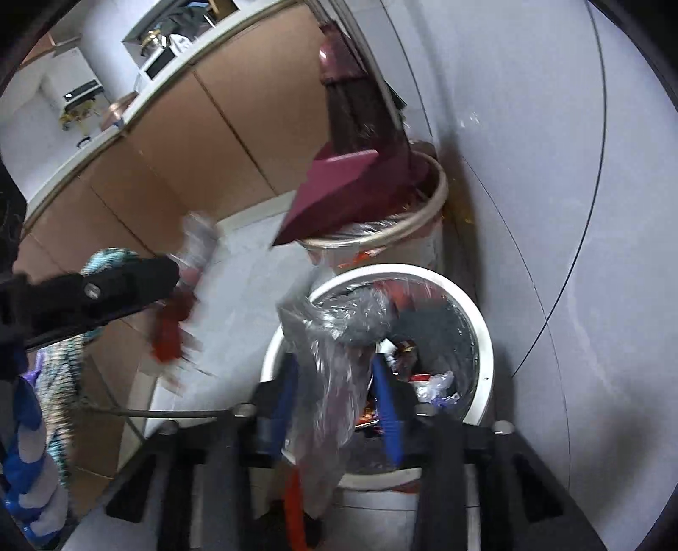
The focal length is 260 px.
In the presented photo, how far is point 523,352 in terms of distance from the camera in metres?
0.22

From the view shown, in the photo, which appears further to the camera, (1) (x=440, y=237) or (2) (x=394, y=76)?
(2) (x=394, y=76)

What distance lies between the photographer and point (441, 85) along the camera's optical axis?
265 millimetres

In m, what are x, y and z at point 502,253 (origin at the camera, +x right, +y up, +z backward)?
(0.199, 0.049, -0.261)

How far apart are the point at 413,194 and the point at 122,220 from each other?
100.6cm

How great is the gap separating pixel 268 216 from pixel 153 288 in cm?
106.4

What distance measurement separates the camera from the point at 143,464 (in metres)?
0.05

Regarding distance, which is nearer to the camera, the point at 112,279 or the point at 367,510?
the point at 112,279

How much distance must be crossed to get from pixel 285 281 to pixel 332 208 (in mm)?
491

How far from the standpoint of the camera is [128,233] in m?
0.74

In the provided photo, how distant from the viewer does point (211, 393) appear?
2.126 feet

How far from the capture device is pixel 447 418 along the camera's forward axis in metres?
0.07

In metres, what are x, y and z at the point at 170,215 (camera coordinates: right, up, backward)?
(-0.727, 0.354, -0.948)

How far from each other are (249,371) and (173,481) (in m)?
0.64

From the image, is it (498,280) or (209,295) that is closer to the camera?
(498,280)

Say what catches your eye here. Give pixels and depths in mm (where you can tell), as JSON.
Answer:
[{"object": "blurred red-and-silver wrapper", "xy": [182, 296]}, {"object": "clear plastic bag", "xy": [326, 373]}, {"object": "white bin", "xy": [483, 352], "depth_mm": 203}]

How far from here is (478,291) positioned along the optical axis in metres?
0.45

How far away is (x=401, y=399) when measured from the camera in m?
0.09
